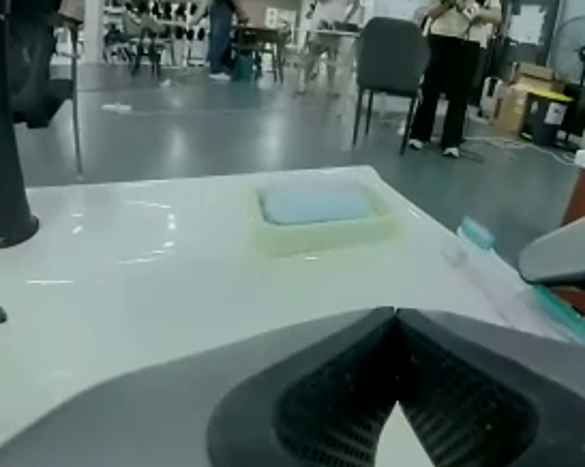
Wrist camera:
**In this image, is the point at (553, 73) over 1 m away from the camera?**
yes

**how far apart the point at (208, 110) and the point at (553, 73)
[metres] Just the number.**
3.45

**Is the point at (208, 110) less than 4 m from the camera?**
yes

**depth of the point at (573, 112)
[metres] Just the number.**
2.31

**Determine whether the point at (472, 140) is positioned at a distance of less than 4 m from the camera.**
yes

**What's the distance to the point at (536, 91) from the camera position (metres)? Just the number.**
2.30

